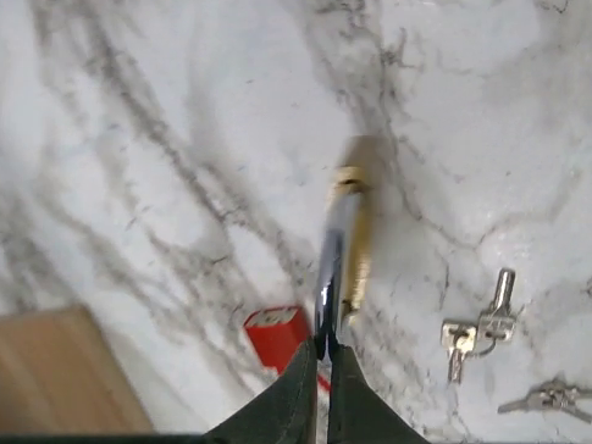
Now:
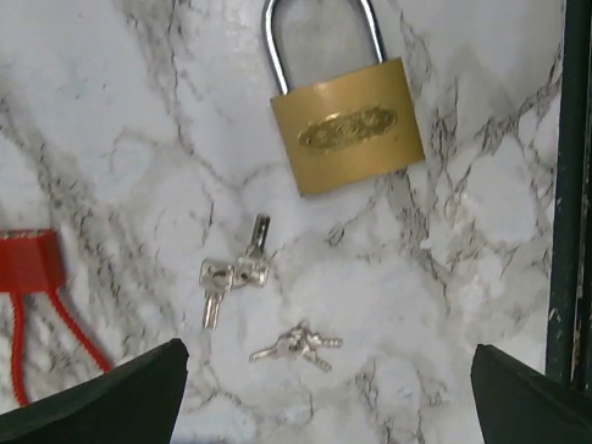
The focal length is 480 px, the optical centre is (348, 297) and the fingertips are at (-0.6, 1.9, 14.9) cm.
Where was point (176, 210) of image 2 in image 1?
[410, 275]
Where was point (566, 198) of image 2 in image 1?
out of view
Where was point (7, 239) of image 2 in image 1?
[266, 323]
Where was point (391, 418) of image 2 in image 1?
out of view
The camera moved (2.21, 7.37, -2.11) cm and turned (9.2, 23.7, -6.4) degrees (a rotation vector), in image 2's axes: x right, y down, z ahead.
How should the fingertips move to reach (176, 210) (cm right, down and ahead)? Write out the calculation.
In image 1: (410, 275)
Lens distortion: small
With the camera's turn undone = (410, 275) rotated by (-9.2, -23.7, 6.4) degrees = (205, 350)
Shift in y = 350 - 210 = 140 px
Pixels from centre = 350 - 297 = 53 px
Depth = (focal length × move down - pixels from centre × move ahead) / shift = (480 × 7.37 - 53 × (-2.11)) / 140 = (3537.6 - (-111.83)) / 140 = 3649.43 / 140 = 26.1 cm
Right of the camera = (x - centre x) × depth / focal length = (176 - 348) × 26.1 / 480 = -9.4 cm
Down from the camera = (y - centre y) × depth / focal length = (210 - 297) × 26.1 / 480 = -4.7 cm
From the fingertips = (right, down, depth) - fingertips = (-9.4, -4.7, 26.1) - (-0.6, 1.9, 14.9) = (-8.8, -6.6, 11.2) cm
If I closed now, would that point be between the fingertips? no
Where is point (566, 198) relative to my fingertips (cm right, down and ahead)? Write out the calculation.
In image 1: out of view, so can't triangulate
Depth ≈ 26.5 cm
Right of the camera ≈ 12.2 cm
Down from the camera ≈ -5.5 cm
From the fingertips = (right, down, depth) - fingertips = (12.2, -5.5, 26.5) - (-0.6, 1.9, 14.9) = (12.8, -7.4, 11.6) cm
If I closed now, would that point be between the fingertips? no
